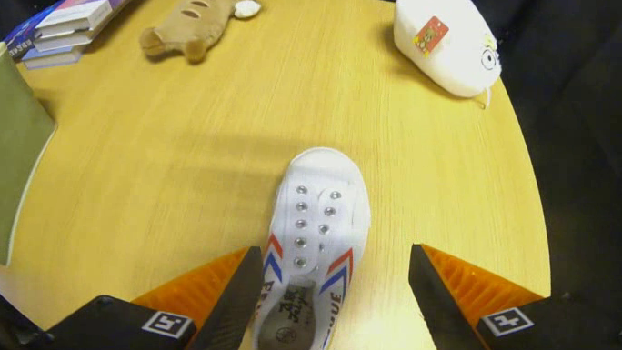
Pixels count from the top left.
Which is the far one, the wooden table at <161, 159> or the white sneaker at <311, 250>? the wooden table
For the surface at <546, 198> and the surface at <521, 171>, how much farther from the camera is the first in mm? 250 millimeters
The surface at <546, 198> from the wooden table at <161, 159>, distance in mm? 795 millimeters
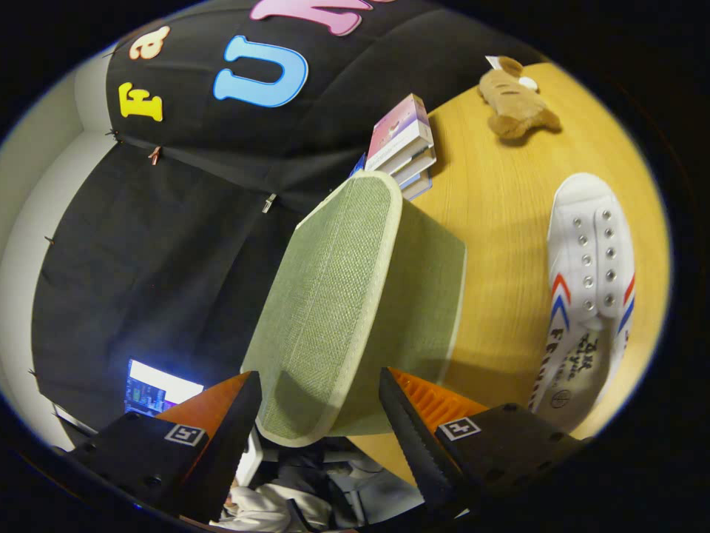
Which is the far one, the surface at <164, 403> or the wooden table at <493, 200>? the surface at <164, 403>
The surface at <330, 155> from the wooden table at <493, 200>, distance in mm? 743 millimeters
